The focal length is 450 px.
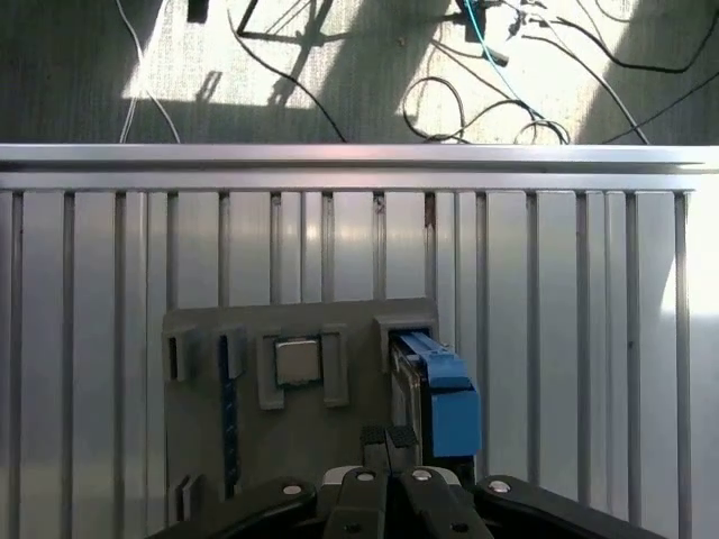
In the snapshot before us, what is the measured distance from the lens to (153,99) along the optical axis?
1.19m

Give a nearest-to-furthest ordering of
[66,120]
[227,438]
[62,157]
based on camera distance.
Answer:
[227,438], [62,157], [66,120]

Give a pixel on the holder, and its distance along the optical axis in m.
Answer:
(292, 449), 0.331 m

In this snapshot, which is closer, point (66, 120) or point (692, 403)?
point (692, 403)

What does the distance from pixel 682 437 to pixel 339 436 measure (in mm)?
271

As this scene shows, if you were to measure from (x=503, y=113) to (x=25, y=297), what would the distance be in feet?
3.88

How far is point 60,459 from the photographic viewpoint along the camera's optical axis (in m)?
0.34

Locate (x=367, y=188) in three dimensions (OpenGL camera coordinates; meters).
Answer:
(0.009, 0.067, -0.348)

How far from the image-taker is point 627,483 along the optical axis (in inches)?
13.65

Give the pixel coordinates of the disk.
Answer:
[448, 405]

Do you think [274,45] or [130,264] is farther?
[274,45]

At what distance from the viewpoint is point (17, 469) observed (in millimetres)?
337

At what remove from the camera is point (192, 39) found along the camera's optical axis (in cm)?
119.3

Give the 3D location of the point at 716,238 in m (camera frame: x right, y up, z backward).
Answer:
(0.288, 0.029, -0.353)

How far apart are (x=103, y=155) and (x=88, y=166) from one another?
0.056ft

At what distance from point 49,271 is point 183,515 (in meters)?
0.21

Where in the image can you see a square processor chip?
[297,361]

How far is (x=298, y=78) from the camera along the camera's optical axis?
1.20m

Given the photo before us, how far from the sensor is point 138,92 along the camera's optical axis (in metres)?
1.19

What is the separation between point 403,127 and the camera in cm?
120.1
